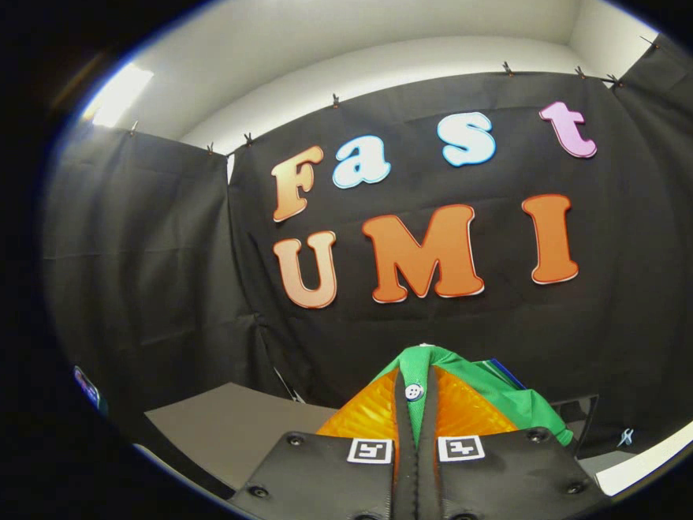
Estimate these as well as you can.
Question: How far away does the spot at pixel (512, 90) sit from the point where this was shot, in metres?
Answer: The spot at pixel (512, 90) is at a depth of 0.687 metres.

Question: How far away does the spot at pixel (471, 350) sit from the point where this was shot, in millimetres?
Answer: From the lens, the spot at pixel (471, 350) is about 773 millimetres away.

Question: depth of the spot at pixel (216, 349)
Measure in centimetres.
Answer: Relative to the camera, the spot at pixel (216, 349) sits at a depth of 106.3 centimetres.

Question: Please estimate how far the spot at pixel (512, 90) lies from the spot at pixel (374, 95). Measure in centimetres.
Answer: The 3D distance between the spot at pixel (512, 90) and the spot at pixel (374, 95) comes to 64.2 centimetres.

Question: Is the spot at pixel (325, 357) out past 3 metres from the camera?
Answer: No

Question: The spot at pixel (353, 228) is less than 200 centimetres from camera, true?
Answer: Yes

